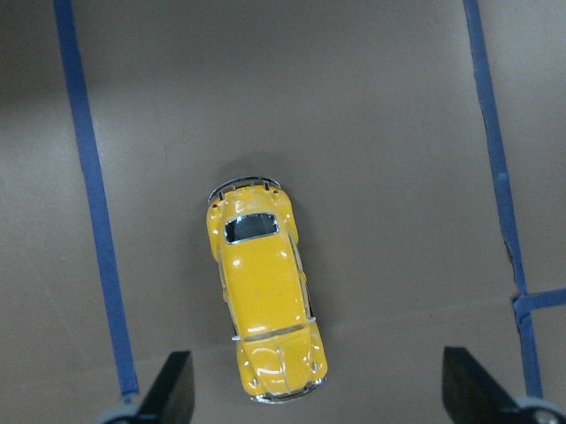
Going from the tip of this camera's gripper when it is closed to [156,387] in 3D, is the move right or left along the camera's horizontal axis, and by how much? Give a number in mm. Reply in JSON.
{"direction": "left", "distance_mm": 49}

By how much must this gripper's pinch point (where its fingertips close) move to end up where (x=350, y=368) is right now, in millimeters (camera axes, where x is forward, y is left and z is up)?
(86, -28, -36)

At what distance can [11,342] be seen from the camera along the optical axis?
0.234 metres

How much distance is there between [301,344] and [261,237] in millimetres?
60

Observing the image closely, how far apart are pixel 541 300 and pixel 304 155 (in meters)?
0.171

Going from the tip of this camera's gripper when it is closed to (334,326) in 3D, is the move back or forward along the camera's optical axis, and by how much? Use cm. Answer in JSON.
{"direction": "forward", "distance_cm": 8.6}

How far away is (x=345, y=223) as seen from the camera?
0.246 meters

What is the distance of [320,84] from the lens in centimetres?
24.5

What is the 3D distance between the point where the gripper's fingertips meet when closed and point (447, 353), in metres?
0.049

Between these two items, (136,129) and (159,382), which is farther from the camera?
(136,129)

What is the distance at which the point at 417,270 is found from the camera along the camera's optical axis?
0.248 meters

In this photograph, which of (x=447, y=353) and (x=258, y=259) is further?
(x=258, y=259)

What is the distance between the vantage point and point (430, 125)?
0.249 meters

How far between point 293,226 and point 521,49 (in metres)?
0.180

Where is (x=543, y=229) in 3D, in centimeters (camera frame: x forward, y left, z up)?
(25.3, -15.9, -1.1)

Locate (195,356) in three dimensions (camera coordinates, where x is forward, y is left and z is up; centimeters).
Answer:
(24.1, 5.3, -8.5)

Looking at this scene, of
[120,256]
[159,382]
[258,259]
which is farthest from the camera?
[120,256]

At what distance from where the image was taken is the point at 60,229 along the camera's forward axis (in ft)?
0.775

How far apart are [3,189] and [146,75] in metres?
0.105

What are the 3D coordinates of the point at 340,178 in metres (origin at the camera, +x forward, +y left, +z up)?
(0.246, -0.033, 0.020)

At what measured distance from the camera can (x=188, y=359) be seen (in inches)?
5.53

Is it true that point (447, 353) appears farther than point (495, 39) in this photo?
No

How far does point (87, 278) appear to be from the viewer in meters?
0.237

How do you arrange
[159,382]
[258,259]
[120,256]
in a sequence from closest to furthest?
[159,382], [258,259], [120,256]

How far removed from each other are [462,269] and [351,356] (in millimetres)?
85

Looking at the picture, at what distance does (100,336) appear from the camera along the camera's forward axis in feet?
0.779

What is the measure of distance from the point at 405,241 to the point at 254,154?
0.344ft
